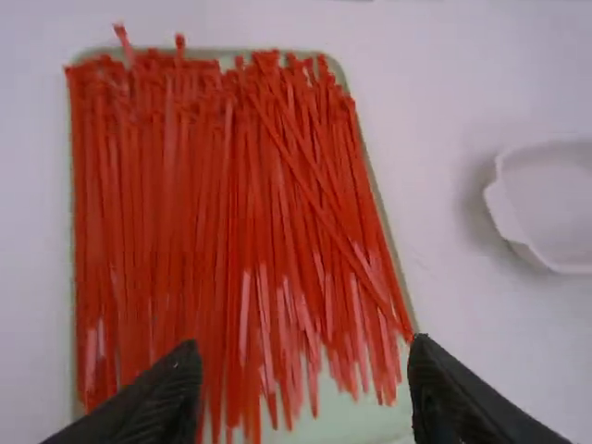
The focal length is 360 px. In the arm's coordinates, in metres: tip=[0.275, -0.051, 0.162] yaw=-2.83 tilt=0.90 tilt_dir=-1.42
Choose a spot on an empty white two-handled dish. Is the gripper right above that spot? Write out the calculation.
Empty white two-handled dish: pixel (546, 198)
Spot straight below the gripper: (253, 378)
Gap right in the picture ≈ 0.317 m
Gap up in the picture ≈ 0.187 m
Picture right, in the arm's axes = (cos(yaw), sin(yaw)) = (cos(-2.83), sin(-2.83)) = (-0.952, -0.307)
Picture up, in the arm's axes = (-sin(yaw), cos(yaw)) = (0.307, -0.952)
Move = gap right × picture right + gap up × picture up = 0.317 × (-0.952, -0.307) + 0.187 × (0.307, -0.952) = (-0.244, -0.275) m
Goal = tip + move = (0.275, -0.051) + (-0.244, -0.275) = (0.031, -0.326) m
Length of the move = √((-0.244)² + (-0.275)²) = 0.368 m
Lined up (within 0.02 m)? 0.368 ≥ 0.02, so no
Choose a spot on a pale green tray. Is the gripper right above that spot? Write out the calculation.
Pale green tray: pixel (379, 427)
Spot straight below the gripper: (253, 378)
Gap right in the picture ≈ 0.100 m
Gap up in the picture ≈ -0.034 m
Picture right, in the arm's axes = (cos(yaw), sin(yaw)) = (cos(-2.83), sin(-2.83)) = (-0.952, -0.307)
Picture up, in the arm's axes = (-sin(yaw), cos(yaw)) = (0.307, -0.952)
Move = gap right × picture right + gap up × picture up = 0.100 × (-0.952, -0.307) + (-0.034) × (0.307, -0.952) = (-0.106, 0.002) m
Goal = tip + move = (0.275, -0.051) + (-0.106, 0.002) = (0.169, -0.049) m
Length of the move = √((-0.106)² + 0.002²) = 0.106 m
Lined up (within 0.02 m)? 0.106 ≥ 0.02, so no
